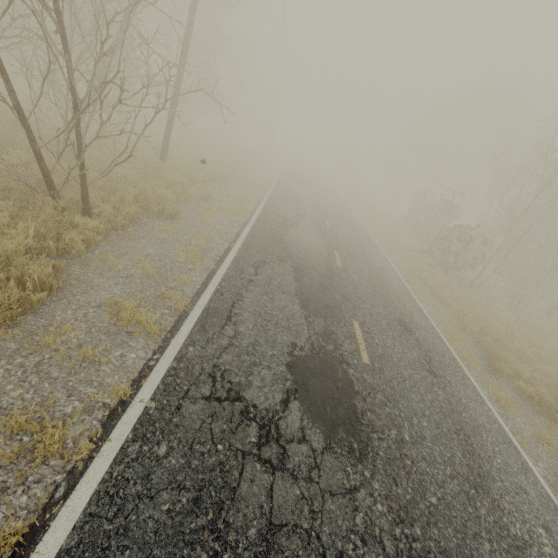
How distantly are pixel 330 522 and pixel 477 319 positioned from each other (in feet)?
38.2

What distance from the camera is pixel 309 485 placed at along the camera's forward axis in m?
3.35

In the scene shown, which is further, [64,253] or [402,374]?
[402,374]

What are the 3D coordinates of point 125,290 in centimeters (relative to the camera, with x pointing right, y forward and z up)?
(-283, 517, -22)

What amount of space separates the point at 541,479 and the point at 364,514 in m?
4.64

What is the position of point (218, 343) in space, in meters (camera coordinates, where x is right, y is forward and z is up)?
(-1.03, 4.75, -1.09)

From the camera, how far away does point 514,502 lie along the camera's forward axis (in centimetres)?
449

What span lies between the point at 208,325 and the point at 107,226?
3.50 metres

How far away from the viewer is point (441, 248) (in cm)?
1788

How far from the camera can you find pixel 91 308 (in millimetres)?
4523

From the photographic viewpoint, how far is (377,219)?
981 inches

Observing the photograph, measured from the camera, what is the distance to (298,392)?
14.7 ft

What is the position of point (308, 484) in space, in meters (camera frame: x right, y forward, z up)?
(0.35, 3.35, -2.47)

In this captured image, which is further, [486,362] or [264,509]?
[486,362]

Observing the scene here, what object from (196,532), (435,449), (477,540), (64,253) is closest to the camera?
(196,532)

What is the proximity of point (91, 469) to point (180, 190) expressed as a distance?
9.21 m

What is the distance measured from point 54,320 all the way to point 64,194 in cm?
399

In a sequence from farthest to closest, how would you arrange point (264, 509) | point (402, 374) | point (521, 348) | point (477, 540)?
point (521, 348)
point (402, 374)
point (477, 540)
point (264, 509)

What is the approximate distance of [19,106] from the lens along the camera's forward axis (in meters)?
4.68

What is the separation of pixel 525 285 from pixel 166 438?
24323 mm

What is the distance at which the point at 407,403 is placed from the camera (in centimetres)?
537

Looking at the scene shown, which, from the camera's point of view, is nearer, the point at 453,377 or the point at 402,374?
the point at 402,374

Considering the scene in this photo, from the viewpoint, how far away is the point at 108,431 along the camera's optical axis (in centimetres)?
308
